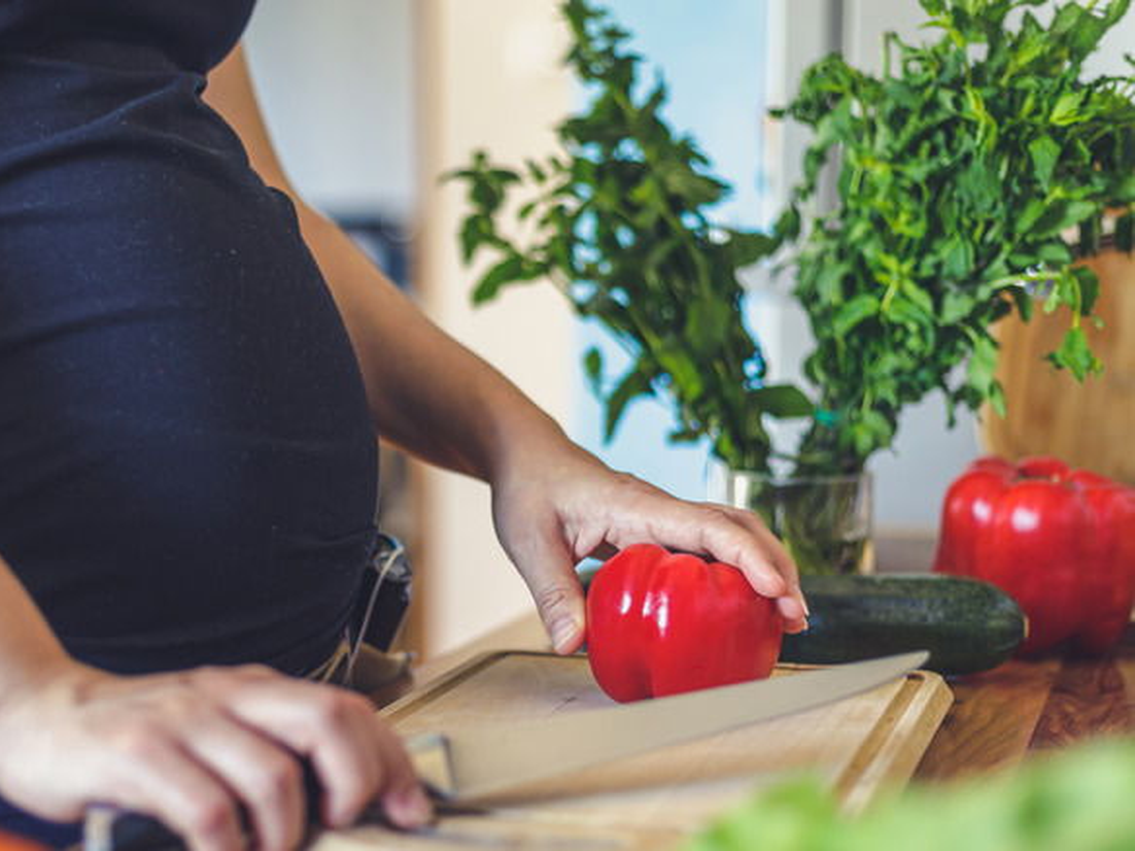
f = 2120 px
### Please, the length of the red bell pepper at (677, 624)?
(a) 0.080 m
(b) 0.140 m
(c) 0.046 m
a

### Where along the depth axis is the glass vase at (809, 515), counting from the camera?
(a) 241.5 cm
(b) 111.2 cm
b

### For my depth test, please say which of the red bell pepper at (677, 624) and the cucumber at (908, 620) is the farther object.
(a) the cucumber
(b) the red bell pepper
a

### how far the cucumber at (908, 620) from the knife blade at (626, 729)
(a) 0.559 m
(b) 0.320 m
b

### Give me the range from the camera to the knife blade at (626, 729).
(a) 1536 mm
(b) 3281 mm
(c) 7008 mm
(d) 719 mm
d

